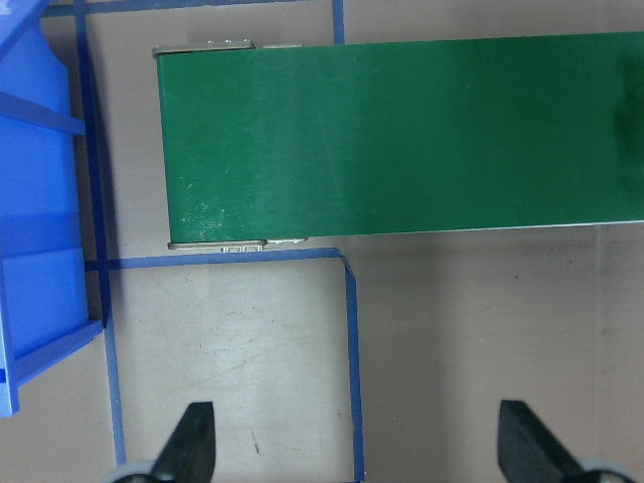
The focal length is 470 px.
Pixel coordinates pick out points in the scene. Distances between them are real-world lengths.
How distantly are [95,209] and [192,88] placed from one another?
16.7cm

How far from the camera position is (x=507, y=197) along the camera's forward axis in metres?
0.376

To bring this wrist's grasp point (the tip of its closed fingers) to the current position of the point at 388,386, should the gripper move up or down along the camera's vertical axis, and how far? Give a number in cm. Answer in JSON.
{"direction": "down", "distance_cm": 8.5}

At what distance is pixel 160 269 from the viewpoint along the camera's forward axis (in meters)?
0.454

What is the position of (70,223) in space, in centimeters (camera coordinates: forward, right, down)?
(42.9, -23.4, -1.8)

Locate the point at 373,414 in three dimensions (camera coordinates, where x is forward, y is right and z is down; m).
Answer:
(0.464, 0.049, 0.170)

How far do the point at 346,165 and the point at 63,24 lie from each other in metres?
0.302

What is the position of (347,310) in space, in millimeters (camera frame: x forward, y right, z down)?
(455, 22, 65)

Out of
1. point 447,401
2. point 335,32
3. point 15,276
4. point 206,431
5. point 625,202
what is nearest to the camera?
point 206,431

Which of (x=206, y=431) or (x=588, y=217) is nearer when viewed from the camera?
(x=206, y=431)

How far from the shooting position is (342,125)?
1.223 ft

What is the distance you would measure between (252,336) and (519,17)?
0.392 meters

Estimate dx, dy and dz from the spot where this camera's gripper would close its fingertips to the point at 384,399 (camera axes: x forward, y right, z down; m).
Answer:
(0.303, 0.047, 0.098)

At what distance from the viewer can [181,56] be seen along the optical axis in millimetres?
367

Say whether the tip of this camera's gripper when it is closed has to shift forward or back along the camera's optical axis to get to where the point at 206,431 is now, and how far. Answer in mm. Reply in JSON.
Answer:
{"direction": "back", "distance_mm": 25}

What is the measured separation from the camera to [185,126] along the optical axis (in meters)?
0.373

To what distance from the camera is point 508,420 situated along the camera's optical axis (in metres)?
0.138

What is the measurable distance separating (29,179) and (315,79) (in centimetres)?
24.0

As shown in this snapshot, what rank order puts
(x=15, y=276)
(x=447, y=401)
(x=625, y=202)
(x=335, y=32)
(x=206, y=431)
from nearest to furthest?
1. (x=206, y=431)
2. (x=15, y=276)
3. (x=625, y=202)
4. (x=335, y=32)
5. (x=447, y=401)

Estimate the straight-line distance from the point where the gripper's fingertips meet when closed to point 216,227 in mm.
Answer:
251

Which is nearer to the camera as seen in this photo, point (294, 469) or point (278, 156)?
point (278, 156)

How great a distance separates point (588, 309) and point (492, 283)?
3.82 inches

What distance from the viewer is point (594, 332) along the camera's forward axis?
0.455 meters

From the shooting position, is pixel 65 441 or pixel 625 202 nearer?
pixel 625 202

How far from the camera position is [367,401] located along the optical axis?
1.521 feet

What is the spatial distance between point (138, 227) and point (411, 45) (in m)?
0.296

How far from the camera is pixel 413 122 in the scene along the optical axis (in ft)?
1.221
